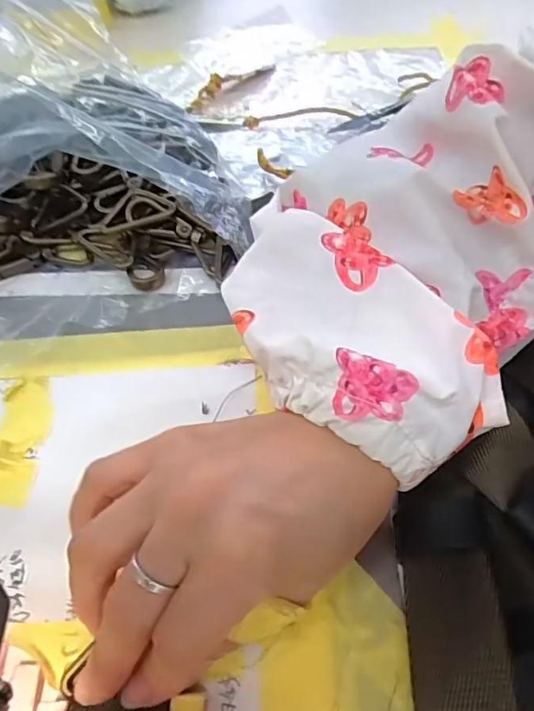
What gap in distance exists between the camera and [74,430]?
10.08 inches

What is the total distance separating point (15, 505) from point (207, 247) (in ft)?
0.545

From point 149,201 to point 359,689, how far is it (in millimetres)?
264

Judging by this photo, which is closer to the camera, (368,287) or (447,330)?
(447,330)

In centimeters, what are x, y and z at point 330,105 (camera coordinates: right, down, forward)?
(4.9, -18.0, 40.2)

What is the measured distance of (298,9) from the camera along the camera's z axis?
1.910 ft

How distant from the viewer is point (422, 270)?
19.6 centimetres

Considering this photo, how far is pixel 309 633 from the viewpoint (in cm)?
17.9

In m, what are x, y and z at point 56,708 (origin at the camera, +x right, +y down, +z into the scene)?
(-0.070, 0.119, 0.173)

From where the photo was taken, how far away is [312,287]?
0.199 meters

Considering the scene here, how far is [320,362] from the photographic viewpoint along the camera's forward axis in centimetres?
17.2

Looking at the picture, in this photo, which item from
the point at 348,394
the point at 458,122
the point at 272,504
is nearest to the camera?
the point at 272,504

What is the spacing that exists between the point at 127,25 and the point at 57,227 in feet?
0.988

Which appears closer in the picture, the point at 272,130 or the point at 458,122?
the point at 458,122

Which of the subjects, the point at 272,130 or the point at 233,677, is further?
the point at 272,130

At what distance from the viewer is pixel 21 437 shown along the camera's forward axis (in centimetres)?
25.5

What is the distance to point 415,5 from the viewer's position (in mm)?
575

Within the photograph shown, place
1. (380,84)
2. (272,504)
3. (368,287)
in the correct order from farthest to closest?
(380,84), (368,287), (272,504)

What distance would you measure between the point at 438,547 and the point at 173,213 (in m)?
0.225

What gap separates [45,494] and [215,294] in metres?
0.128

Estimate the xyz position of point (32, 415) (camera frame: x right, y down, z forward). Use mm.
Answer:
(-109, 30, 263)

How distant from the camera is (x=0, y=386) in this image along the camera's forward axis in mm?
274

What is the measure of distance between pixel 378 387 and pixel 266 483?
47 millimetres
